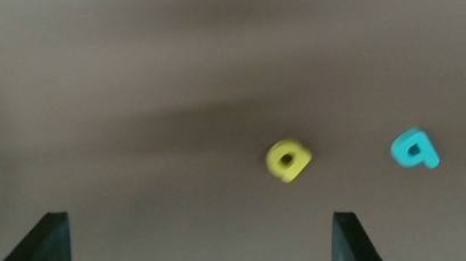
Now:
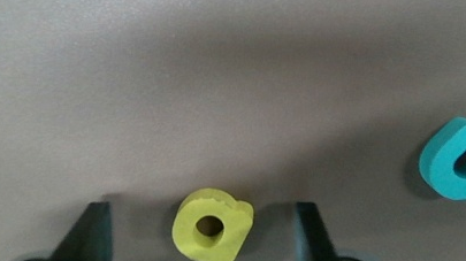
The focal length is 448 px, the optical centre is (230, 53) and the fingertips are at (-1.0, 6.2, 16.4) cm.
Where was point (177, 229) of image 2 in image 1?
[272, 156]
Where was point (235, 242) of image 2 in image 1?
[297, 168]
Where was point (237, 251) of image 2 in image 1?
[298, 172]
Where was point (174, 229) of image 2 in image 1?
[268, 157]
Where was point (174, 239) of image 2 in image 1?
[266, 162]
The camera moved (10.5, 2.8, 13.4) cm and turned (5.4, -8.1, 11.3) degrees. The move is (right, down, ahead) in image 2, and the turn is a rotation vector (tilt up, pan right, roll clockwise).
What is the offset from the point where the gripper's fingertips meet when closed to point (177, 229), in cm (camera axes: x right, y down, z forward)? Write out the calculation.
Match in image 1: (272, 156)
Lens distortion: small
With the camera's turn undone = (272, 156) rotated by (-5.4, 8.1, -11.3) degrees = (364, 188)
Disparity in x = 364 - 177 = 187 px
Pixels from centre = 364 - 230 = 134 px
Depth = (focal length · move right - pixels from centre · move ahead) / disparity = (448 · 10.5 - 134 · 13.4) / 187 = (4704 - 1795.6) / 187 = 2908.4 / 187 = 15.6 cm
Right of the camera = (x - centre x) · depth / focal length = (177 - 230) · 15.6 / 448 = -1.8 cm
Down from the camera = (y - centre y) · depth / focal length = (229 - 53) · 15.6 / 448 = 6.1 cm
Offset = (right, down, depth) - fingertips = (-1.8, 6.1, 15.6) - (-1.0, 6.2, 16.4) = (-0.8, -0.1, -0.8) cm
Between the fingers? yes
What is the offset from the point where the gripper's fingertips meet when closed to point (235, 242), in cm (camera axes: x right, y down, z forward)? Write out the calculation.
Match in image 1: (297, 168)
Lens distortion: small
With the camera's turn undone = (297, 168) rotated by (-5.4, 8.1, -11.3) degrees = (393, 196)
Disparity in x = 393 - 235 = 158 px
Pixels from centre = 393 - 230 = 163 px
Depth = (focal length · move right - pixels from centre · move ahead) / disparity = (448 · 10.5 - 163 · 13.4) / 158 = (4704 - 2184.2) / 158 = 2519.8 / 158 = 15.9 cm
Right of the camera = (x - centre x) · depth / focal length = (235 - 230) · 15.9 / 448 = 0.2 cm
Down from the camera = (y - centre y) · depth / focal length = (242 - 53) · 15.9 / 448 = 6.7 cm
Offset = (right, down, depth) - fingertips = (0.2, 6.7, 15.9) - (-1.0, 6.2, 16.4) = (1.2, 0.5, -0.5) cm
Between the fingers? yes
